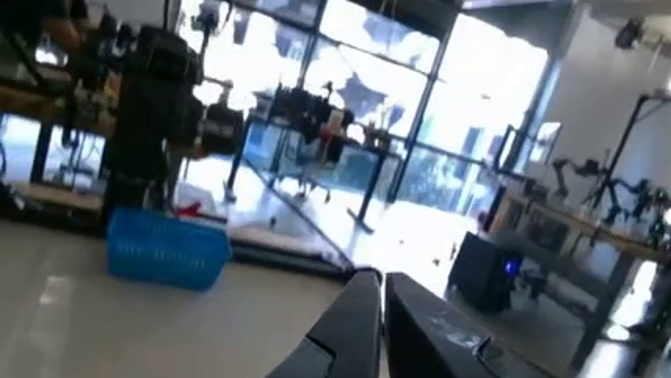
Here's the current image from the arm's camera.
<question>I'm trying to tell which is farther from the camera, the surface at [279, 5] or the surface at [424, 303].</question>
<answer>the surface at [279, 5]</answer>
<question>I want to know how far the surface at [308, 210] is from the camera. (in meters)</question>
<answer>4.27 meters</answer>
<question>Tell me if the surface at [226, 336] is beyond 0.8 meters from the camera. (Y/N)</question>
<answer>N</answer>
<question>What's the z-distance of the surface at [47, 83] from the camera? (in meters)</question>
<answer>1.66 meters</answer>
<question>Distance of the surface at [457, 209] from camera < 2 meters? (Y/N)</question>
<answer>N</answer>
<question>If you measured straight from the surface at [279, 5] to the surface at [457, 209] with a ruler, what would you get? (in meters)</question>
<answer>2.42 meters</answer>
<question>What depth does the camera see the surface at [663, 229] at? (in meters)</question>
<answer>3.07 meters</answer>
